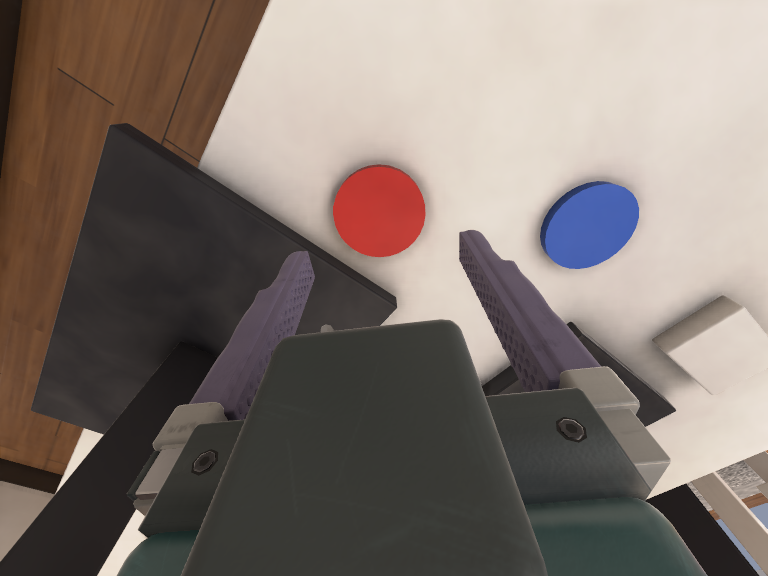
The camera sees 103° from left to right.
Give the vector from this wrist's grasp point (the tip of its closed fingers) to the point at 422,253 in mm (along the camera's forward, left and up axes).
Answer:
(56, -28, 7)

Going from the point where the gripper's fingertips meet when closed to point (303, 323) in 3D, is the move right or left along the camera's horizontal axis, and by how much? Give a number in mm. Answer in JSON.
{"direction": "left", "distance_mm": 62}

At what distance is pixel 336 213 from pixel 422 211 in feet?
0.182

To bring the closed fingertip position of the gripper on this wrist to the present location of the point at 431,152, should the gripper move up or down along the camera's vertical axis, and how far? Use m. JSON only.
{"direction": "up", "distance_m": 0.065}

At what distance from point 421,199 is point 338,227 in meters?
0.057

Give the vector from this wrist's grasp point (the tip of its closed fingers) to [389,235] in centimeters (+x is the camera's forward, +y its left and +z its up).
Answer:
(3.9, -0.3, 1.7)

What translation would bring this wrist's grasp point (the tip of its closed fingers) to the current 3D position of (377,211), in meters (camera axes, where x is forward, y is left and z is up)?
(0.031, 0.004, 0.031)

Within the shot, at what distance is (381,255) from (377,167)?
0.191 ft

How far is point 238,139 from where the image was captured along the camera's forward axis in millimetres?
182

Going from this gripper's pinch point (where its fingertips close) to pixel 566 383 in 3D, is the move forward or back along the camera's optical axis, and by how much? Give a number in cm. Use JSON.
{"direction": "back", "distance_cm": 9.4}

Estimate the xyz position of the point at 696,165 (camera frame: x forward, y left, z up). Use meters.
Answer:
(0.194, -0.197, 0.077)

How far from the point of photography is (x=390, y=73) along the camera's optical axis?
0.166m

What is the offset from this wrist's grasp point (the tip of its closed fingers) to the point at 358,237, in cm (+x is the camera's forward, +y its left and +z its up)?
(4.0, 1.7, 1.6)

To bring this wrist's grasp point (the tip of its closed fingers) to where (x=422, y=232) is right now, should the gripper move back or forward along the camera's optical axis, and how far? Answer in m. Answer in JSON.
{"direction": "forward", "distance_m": 0.047}

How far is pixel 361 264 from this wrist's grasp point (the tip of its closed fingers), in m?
0.062

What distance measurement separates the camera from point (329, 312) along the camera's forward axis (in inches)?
9.12

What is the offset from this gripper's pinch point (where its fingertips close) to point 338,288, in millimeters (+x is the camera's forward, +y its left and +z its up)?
(53, 33, -18)

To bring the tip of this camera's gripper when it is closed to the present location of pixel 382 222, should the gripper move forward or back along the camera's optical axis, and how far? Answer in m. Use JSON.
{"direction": "forward", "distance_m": 0.035}

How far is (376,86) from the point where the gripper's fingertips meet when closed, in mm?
93

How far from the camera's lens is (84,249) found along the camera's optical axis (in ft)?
0.662
